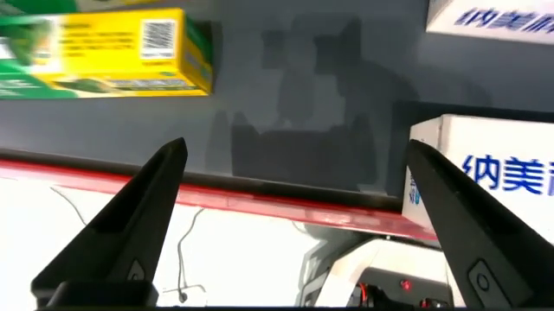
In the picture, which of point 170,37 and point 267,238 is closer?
point 170,37

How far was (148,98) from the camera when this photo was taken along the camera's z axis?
0.194 m

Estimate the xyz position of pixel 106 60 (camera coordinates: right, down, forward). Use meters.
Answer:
(-0.091, -0.053, 0.148)

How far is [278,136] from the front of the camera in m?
0.184

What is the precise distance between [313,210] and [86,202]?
1.316 m

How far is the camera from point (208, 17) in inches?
7.50

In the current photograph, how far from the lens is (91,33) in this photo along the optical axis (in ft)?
0.486

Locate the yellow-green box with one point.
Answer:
(103, 52)

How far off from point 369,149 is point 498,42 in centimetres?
9.9

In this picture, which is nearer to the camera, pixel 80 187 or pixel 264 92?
pixel 264 92

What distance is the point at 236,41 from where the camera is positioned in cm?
18.8

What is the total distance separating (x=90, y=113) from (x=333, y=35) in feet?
0.578

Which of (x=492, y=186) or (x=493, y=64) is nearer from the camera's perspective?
(x=492, y=186)

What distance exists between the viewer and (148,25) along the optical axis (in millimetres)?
145

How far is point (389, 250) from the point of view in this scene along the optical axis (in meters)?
0.853

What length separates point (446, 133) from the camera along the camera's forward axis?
0.134 meters

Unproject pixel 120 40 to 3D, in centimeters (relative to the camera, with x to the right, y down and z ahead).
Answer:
(-8.2, -6.4, 14.7)

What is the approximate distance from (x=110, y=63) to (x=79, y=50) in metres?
0.019
